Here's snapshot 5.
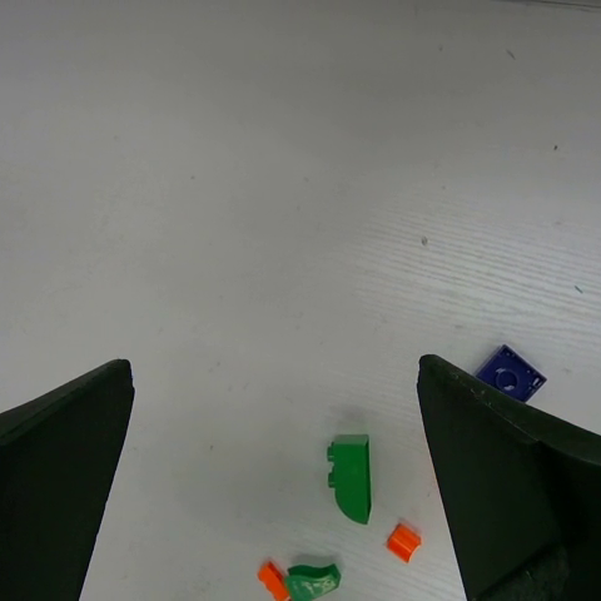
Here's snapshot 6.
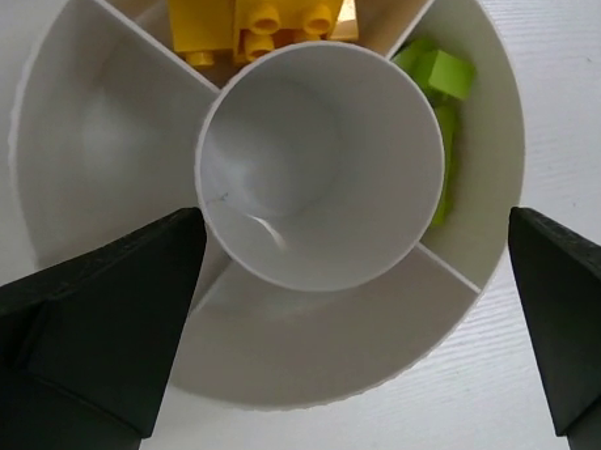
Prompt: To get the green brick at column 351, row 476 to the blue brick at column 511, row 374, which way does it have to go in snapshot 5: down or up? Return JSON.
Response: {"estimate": "up"}

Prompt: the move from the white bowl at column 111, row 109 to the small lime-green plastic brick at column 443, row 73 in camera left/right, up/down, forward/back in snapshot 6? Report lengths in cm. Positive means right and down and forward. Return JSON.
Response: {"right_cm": 12.4, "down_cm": -1.1, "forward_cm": -1.6}

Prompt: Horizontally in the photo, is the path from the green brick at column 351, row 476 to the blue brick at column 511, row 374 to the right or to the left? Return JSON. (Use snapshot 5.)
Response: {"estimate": "right"}

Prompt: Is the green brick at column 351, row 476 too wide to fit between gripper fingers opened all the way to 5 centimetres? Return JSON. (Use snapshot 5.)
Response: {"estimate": false}

